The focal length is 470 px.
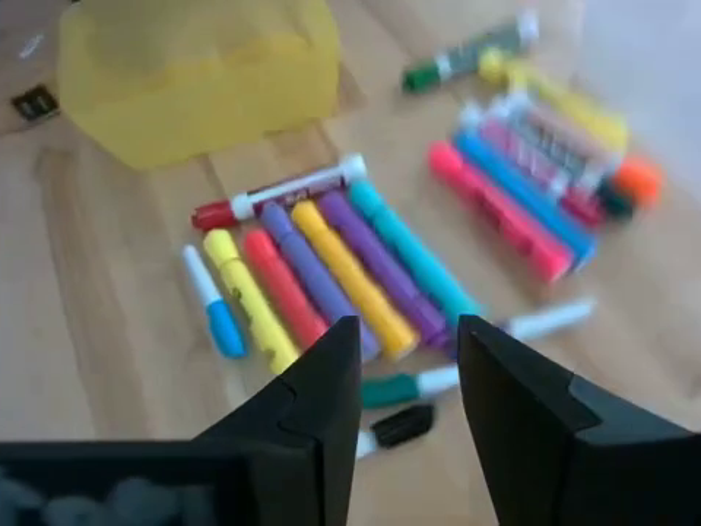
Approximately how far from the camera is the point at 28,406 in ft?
0.930

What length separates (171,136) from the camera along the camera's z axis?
0.341 meters

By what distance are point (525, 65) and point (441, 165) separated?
0.128 metres

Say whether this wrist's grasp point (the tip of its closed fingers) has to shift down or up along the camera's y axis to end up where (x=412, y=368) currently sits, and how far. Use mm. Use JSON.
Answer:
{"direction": "down", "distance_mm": 41}

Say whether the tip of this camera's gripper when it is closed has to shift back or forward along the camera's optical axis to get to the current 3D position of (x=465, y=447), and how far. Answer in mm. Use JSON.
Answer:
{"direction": "forward", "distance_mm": 135}

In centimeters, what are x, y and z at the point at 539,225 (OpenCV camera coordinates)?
(11.5, -2.3, 28.4)

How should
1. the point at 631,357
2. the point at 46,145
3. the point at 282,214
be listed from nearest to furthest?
the point at 631,357
the point at 282,214
the point at 46,145

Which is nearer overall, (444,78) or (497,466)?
(497,466)

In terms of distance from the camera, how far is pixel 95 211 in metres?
0.349

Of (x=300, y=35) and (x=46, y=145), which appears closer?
(x=300, y=35)

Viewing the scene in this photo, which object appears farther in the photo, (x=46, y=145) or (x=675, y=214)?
(x=46, y=145)

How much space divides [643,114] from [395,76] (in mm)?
183

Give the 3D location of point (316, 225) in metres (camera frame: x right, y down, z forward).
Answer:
(-0.021, -0.024, 0.303)

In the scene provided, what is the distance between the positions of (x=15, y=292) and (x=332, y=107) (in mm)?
253

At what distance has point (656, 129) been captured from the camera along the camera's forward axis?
0.300 meters

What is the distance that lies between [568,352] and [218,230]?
0.226 metres

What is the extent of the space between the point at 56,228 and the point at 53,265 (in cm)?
3.1

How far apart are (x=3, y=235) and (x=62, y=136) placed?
9.4 centimetres

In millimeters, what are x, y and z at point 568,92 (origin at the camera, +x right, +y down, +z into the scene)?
(156, -121, 330)

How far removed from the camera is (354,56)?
0.398 meters

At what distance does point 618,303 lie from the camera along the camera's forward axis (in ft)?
0.883

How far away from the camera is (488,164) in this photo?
309 mm

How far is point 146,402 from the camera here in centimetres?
27.6

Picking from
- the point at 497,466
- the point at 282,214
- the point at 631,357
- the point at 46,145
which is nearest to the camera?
the point at 497,466

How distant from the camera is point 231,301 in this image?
0.300 metres

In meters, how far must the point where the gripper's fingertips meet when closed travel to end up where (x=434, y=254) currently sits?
0.196

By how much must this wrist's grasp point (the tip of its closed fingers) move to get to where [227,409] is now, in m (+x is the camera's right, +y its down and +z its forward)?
(-0.085, 0.063, 0.160)
